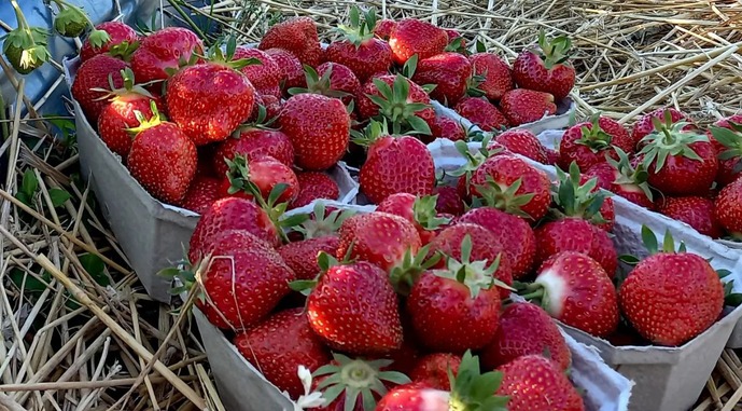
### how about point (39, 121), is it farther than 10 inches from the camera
Yep

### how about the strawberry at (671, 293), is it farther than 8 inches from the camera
Yep

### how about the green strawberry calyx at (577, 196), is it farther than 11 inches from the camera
Yep

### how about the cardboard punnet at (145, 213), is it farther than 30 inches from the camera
Nope

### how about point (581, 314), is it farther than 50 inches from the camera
Nope

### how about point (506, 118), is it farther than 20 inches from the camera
Yep

